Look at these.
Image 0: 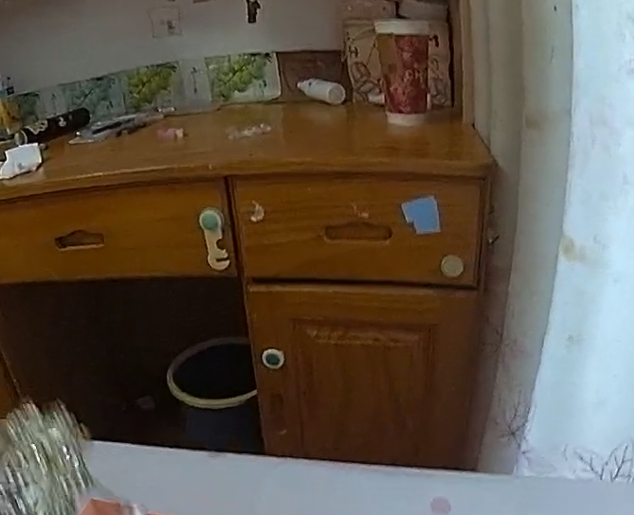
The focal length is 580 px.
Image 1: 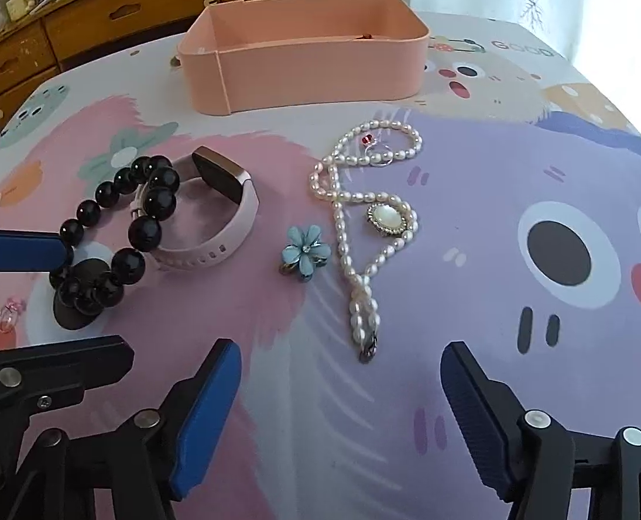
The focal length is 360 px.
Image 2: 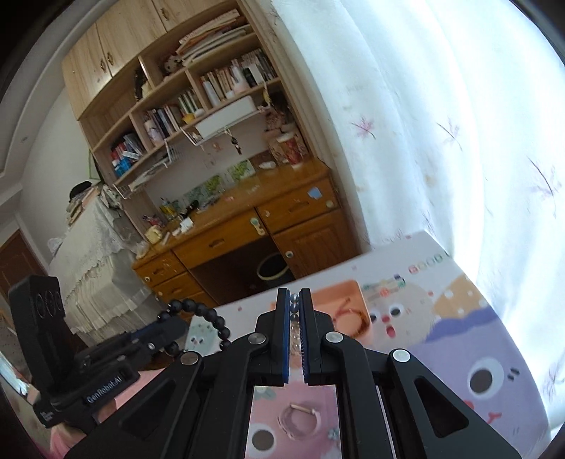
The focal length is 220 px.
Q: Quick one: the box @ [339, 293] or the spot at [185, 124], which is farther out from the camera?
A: The spot at [185, 124].
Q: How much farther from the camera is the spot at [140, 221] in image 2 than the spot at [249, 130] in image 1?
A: 97.2 cm.
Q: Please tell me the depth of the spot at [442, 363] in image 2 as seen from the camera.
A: 23.5 cm.
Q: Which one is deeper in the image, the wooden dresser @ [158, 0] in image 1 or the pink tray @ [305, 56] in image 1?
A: The wooden dresser.
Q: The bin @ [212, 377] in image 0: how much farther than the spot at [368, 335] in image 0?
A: 38.1 cm.
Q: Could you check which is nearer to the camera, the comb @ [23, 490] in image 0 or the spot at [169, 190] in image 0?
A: The comb @ [23, 490] in image 0.
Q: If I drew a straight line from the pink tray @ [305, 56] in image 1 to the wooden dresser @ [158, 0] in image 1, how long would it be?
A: 76.5 cm.
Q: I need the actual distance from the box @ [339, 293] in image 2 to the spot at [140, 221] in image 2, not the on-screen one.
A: 137.2 cm.
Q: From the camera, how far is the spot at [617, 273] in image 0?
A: 39.7 cm.
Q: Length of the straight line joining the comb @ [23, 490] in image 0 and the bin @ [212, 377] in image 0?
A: 115.5 cm.
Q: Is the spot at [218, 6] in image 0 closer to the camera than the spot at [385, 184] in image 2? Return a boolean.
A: False
